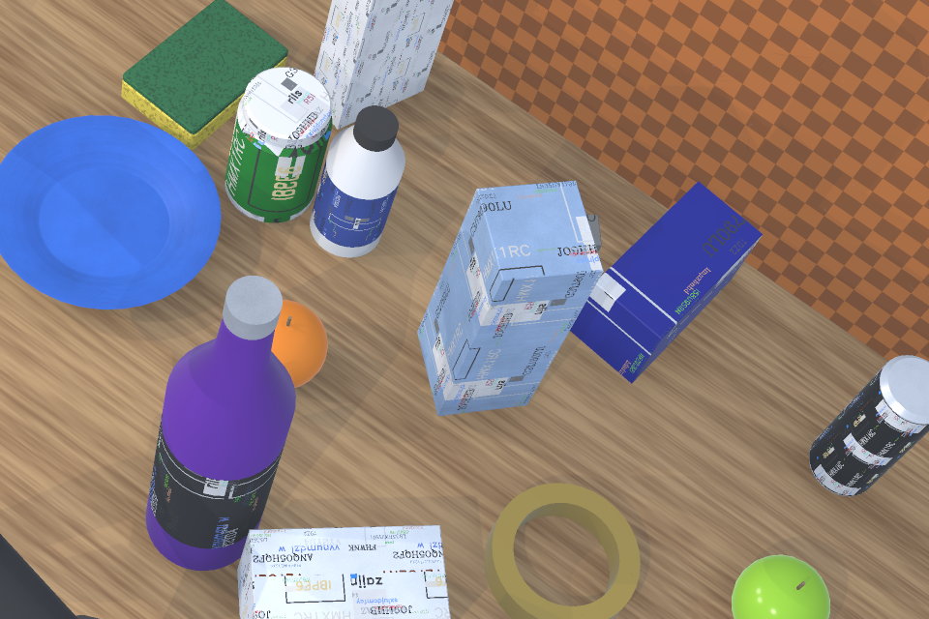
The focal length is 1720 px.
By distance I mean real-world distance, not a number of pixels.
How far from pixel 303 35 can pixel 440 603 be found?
514mm

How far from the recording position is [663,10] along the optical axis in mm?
1695

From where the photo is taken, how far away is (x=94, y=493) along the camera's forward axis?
1157 millimetres

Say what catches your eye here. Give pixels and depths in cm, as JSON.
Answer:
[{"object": "bottle", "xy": [358, 184], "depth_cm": 121.0}, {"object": "jar", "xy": [279, 144], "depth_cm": 120.3}]

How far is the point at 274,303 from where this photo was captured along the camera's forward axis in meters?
0.913

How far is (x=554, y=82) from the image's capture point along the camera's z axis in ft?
6.105

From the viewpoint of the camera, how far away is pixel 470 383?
1.205m

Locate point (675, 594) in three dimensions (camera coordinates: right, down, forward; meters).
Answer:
(0.149, 0.201, 1.216)

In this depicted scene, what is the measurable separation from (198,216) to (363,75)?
164 mm

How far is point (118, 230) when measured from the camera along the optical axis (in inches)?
49.43

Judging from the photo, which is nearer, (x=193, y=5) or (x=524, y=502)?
(x=524, y=502)

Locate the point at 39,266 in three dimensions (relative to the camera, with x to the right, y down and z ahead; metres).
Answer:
(-0.301, -0.030, 1.217)

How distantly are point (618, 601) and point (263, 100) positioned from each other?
42.6 centimetres

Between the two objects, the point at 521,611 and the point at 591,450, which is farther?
the point at 591,450

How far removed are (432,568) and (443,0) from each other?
43.2cm

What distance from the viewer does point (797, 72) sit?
1651 millimetres

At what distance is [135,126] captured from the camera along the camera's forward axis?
1284 millimetres

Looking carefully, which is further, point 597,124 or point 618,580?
point 597,124
